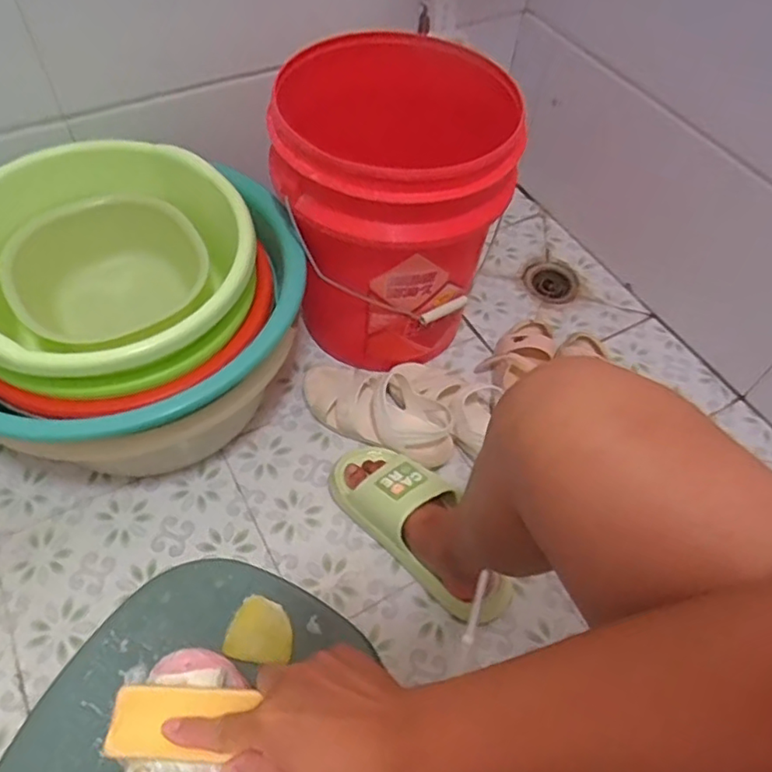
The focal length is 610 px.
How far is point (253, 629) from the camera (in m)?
0.454
